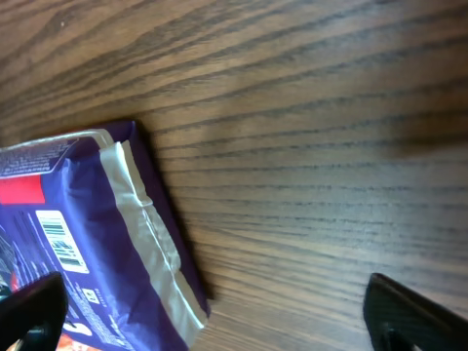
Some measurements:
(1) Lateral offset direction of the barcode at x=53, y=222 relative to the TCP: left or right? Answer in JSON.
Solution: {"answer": "left"}
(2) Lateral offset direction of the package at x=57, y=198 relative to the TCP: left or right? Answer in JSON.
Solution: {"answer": "left"}
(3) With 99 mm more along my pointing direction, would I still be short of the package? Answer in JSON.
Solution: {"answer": false}
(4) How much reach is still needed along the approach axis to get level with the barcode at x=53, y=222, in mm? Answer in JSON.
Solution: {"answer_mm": 49}
